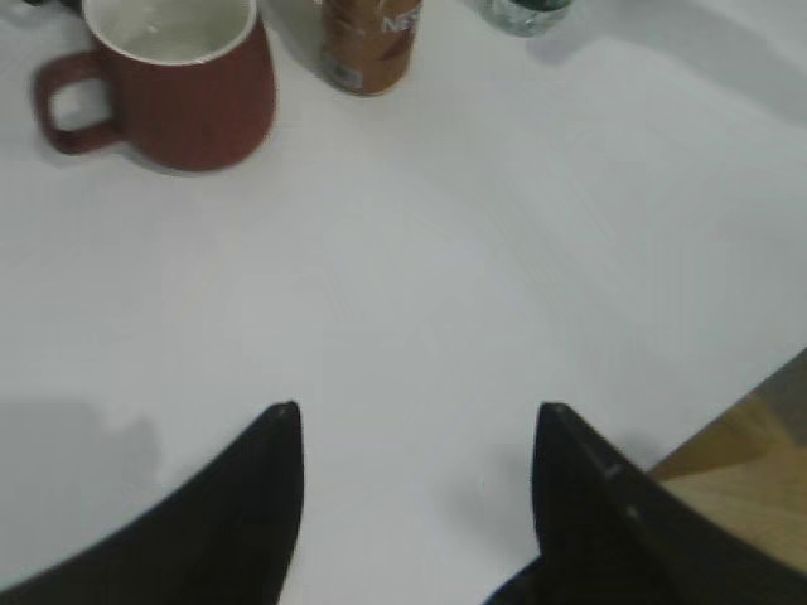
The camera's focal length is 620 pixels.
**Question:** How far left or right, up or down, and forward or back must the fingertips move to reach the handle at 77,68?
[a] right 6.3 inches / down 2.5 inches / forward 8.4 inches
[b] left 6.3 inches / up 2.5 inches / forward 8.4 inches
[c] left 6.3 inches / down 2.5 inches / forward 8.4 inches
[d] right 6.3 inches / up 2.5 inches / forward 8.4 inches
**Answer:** b

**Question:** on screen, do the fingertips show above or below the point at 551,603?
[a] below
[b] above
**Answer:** b

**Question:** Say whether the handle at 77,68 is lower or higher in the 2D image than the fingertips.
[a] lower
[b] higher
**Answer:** b

